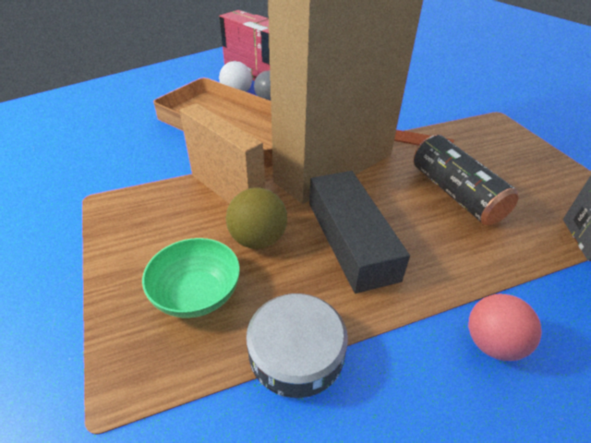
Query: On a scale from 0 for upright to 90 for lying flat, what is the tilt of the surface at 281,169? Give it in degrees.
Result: 0°
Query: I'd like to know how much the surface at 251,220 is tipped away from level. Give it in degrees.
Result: 51°
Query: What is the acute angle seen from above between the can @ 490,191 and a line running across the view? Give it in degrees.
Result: 64°
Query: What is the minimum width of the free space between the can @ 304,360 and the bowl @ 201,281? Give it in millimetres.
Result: 33 mm
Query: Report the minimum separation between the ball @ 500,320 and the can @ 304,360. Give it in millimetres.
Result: 111 mm
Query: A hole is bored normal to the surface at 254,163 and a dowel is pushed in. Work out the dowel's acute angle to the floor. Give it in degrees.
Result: 0°
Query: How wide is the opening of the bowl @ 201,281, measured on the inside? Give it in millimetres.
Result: 87 mm
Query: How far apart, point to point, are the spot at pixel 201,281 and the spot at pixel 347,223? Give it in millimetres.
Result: 162 mm
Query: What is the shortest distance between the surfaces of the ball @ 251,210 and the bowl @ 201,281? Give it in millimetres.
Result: 16 mm
